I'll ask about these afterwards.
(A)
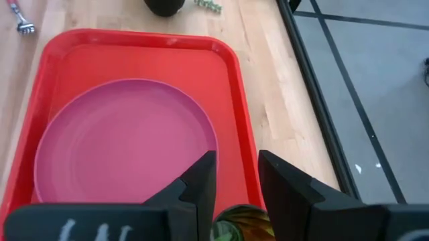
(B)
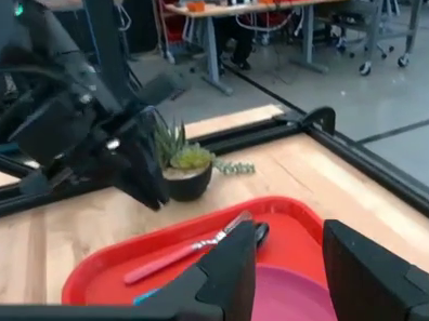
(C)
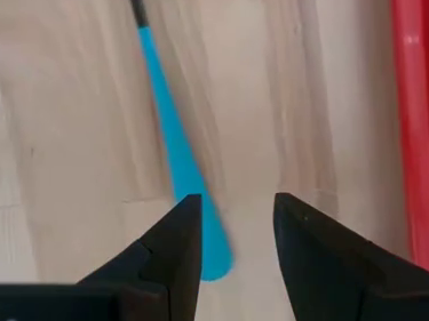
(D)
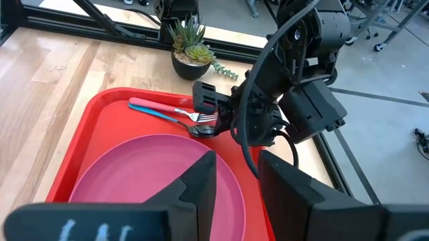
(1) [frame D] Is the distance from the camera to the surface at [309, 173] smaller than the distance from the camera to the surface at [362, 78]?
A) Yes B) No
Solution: A
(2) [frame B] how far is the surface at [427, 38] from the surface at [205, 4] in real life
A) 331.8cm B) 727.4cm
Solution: A
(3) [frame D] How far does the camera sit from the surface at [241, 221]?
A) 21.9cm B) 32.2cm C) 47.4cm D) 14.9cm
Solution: B
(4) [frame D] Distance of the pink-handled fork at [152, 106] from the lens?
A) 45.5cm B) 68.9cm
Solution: A
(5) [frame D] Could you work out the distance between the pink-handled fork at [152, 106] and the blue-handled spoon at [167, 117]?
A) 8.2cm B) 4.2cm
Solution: B
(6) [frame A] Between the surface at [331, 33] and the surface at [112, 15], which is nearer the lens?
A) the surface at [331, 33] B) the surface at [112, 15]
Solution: B
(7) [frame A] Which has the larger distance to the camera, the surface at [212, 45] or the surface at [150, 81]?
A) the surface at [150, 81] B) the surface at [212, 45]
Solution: B
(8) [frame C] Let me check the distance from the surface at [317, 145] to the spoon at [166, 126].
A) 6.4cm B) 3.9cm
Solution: A
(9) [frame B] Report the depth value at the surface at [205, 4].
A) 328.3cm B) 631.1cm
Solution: A
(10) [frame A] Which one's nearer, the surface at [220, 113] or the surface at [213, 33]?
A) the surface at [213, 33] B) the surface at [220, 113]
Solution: B
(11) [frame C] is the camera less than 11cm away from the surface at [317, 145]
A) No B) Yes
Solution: A
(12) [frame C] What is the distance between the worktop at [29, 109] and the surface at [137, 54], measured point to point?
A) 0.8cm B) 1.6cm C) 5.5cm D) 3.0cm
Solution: C
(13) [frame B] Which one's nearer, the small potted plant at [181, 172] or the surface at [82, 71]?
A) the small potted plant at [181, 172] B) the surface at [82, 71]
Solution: B
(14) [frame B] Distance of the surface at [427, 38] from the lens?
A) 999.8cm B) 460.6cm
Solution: B
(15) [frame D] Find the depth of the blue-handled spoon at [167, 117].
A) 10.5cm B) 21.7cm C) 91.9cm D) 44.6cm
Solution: D
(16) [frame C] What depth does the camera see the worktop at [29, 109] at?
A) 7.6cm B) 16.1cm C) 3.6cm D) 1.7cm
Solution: B
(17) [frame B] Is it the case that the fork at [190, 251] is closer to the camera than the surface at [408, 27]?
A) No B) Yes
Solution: B
